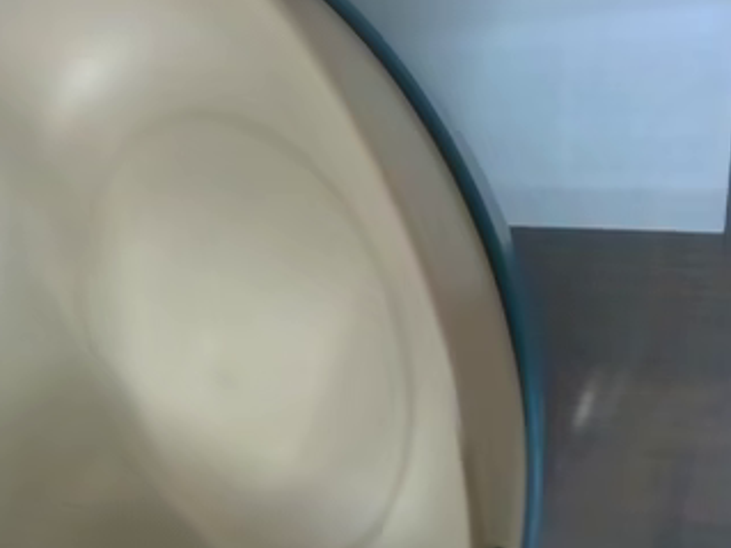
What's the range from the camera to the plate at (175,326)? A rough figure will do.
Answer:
21 cm.
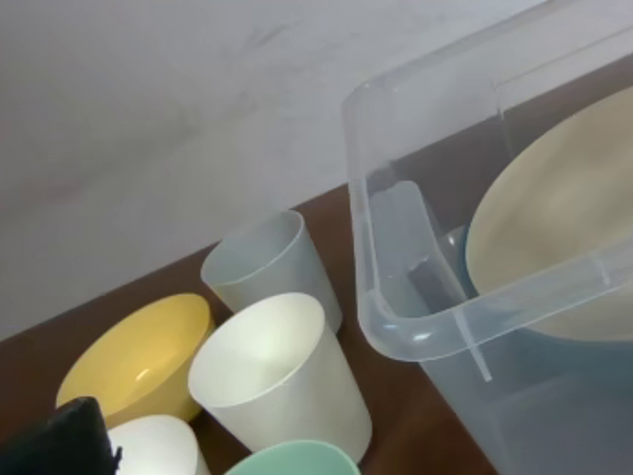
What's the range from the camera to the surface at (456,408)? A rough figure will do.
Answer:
19 cm.
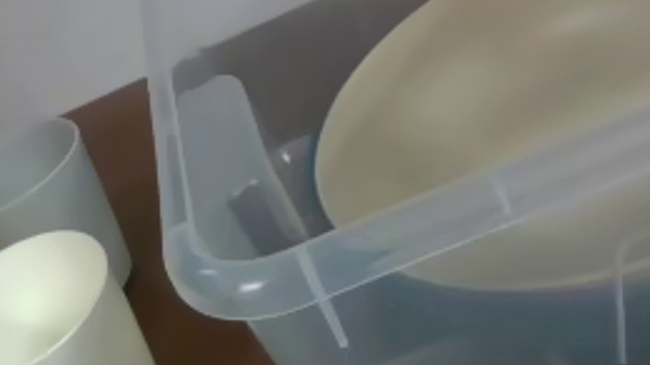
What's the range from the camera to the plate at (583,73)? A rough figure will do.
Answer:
38 cm.
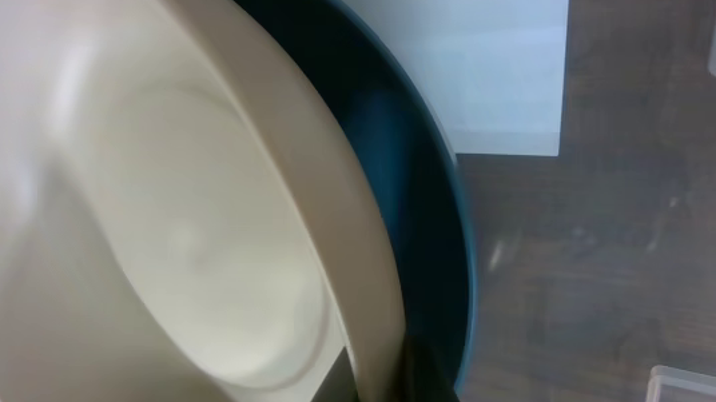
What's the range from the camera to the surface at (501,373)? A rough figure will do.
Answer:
18 cm.
